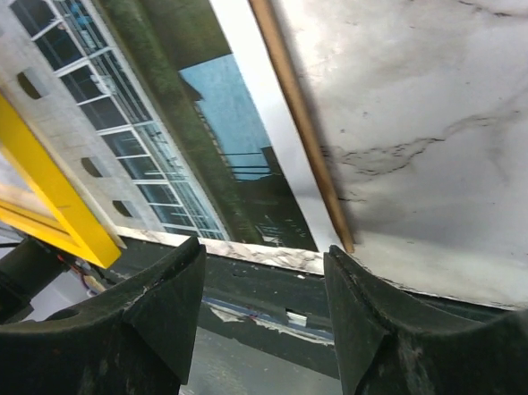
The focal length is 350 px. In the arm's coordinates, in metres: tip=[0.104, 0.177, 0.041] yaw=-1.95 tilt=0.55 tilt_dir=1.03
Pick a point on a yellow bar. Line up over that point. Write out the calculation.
Yellow bar: at (27, 155)
Going straight down, the gripper lands at: (291, 216)
Offset right in the picture: about -0.212 m
Offset up in the picture: about -0.031 m (measured in the arm's xy plane; from this camera angle, the point appears above the landing spot)
Picture right, in the arm's axes = (cos(yaw), sin(yaw)) = (cos(-1.95), sin(-1.95)) = (-0.370, -0.929)
Picture up, in the arm's axes = (-sin(yaw), cos(yaw)) = (0.929, -0.370)
Move = offset right * picture right + offset up * picture up = -0.212 * (-0.370, -0.929) + (-0.031) * (0.929, -0.370) = (0.050, 0.208) m
Target = tip + move = (0.104, 0.177) + (0.050, 0.208) = (0.154, 0.385) m
Distance to move = sqrt(0.050^2 + 0.208^2) = 0.214 m
Lined up before the move (within 0.02 m)? 0.214 >= 0.02, so no
